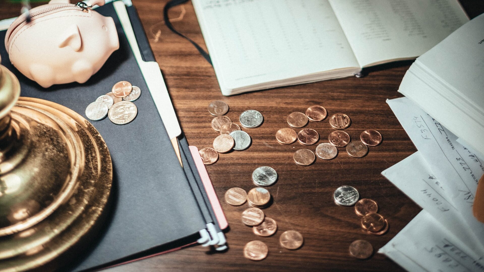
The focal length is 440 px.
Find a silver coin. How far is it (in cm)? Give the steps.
Location: (123, 112)
Edges: (109, 117), (137, 108)
Size in pixels = sqrt((137 - 109)^2 + (117 - 108)^2) = 29 px
Actual size: about 2.5 cm
Distance from the camera = focal length * actual size / size in pixels = 440 * 2.5 / 29 = 37.9 cm
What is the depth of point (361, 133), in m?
0.399
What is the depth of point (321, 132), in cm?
39.8
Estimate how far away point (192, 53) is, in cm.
44.6
